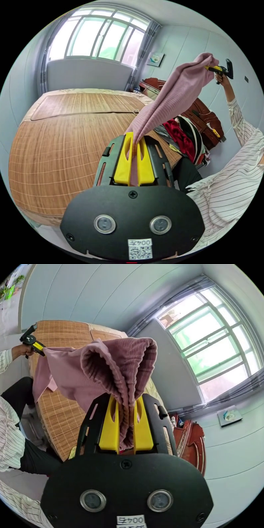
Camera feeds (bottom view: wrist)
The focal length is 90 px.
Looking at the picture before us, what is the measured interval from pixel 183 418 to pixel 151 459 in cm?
320.6

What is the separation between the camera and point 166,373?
8.645 feet

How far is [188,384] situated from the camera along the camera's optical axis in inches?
95.56

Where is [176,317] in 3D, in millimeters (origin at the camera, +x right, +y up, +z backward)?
(1372, 2338, -2057)

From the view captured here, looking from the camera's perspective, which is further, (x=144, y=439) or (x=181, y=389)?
(x=181, y=389)

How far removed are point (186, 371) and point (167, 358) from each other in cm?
65.2

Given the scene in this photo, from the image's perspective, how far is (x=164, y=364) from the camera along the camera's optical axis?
257.3 centimetres

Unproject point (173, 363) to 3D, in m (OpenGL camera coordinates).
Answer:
(1.200, 0.928, -2.455)

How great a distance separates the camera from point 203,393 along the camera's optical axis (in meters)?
2.381

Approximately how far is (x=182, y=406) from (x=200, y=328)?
2445mm

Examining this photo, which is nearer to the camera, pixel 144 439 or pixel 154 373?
pixel 144 439

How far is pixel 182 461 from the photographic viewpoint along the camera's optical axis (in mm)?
46

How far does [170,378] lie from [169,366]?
343mm

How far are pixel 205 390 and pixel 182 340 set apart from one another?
1642mm

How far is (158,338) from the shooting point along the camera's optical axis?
243.6 centimetres

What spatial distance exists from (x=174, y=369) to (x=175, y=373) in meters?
0.119

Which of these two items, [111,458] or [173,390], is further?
[173,390]

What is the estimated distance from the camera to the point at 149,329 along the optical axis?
2470mm

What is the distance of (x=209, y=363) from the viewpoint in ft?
6.807

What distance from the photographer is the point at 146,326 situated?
245.9cm

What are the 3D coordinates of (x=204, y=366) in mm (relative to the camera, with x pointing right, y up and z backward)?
(2112, 847, -2181)
